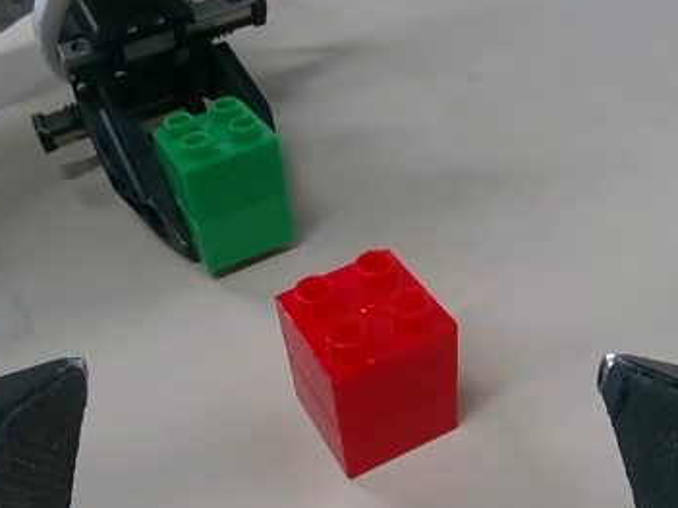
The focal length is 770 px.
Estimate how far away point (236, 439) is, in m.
0.192
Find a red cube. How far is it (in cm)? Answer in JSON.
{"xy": [371, 360], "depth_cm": 15.9}
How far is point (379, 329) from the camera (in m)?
0.164
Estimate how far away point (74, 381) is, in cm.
9.5
